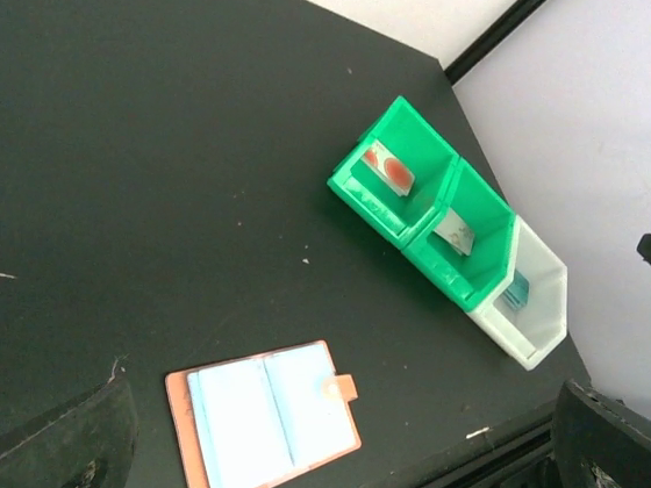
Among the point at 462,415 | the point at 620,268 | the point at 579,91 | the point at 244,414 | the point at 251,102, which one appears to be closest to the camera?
the point at 244,414

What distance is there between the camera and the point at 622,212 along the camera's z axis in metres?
0.738

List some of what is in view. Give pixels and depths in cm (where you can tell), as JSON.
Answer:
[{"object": "white bin", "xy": [539, 338], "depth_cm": 59.1}, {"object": "pale grey card", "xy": [457, 231], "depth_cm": 65.5}, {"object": "teal card", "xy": [516, 293]}, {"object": "red-marked card", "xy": [387, 170], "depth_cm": 63.4}]

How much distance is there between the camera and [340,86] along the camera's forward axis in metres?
0.681

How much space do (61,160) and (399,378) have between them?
37.6cm

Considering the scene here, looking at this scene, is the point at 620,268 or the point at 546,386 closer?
the point at 546,386

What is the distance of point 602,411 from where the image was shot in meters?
0.076

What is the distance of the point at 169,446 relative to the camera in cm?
32.7

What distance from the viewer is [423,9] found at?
84.5cm

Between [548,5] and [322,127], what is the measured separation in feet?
1.869

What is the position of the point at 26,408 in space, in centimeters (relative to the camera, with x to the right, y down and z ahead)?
(-19.0, 10.4, 29.2)

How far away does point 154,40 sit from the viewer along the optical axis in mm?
507

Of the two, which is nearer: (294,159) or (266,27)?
(294,159)

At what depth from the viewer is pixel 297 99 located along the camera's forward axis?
23.80 inches

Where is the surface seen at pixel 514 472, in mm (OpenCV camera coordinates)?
(215, 260, 505)

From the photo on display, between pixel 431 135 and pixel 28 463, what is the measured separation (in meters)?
0.612

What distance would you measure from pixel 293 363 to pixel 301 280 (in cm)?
9.2

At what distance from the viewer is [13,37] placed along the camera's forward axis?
41.1 cm
